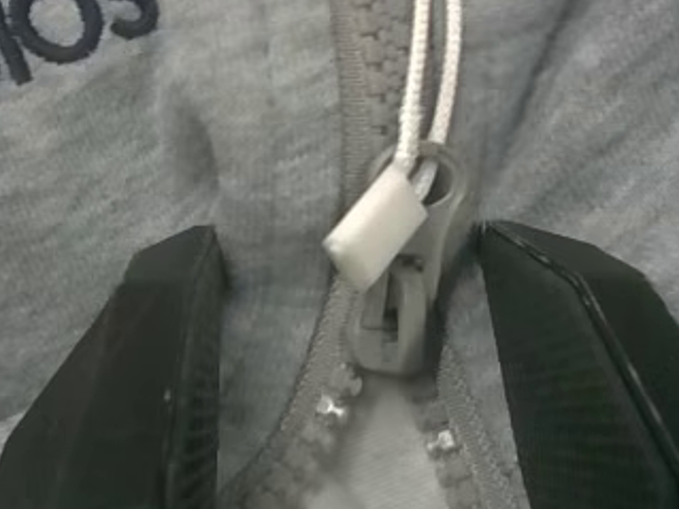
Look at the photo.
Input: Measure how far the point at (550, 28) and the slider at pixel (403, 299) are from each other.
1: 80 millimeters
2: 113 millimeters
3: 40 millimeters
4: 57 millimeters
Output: 3
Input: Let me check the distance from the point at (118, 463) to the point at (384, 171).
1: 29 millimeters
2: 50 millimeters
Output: 2
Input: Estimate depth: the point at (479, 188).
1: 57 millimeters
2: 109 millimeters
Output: 2
